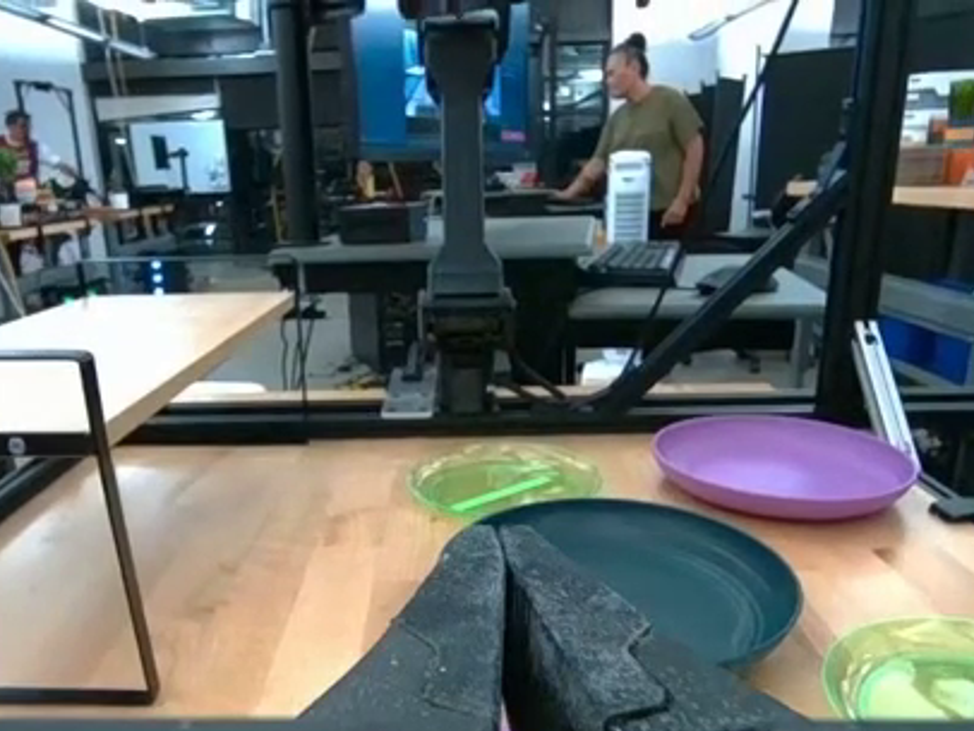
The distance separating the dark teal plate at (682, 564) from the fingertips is 0.40 meters.
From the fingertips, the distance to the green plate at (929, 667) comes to 0.38 meters.
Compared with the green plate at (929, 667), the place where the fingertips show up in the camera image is higher.
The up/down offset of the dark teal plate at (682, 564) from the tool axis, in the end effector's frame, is 0.18 meters down.
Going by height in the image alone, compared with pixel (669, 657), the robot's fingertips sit higher.
